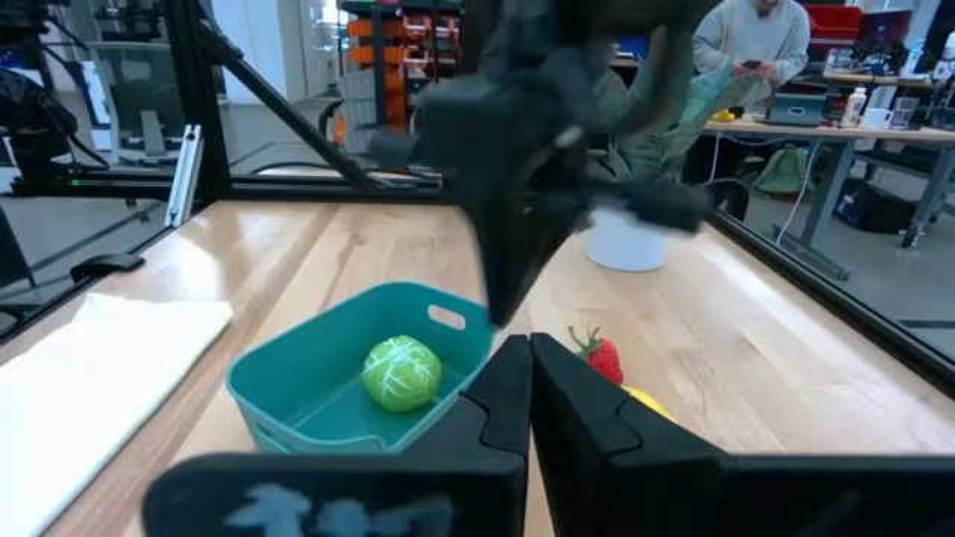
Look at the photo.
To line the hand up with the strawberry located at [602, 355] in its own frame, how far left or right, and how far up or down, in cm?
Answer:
8.2cm right, 13.4cm down
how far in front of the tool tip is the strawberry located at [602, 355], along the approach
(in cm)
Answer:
About 22.5cm
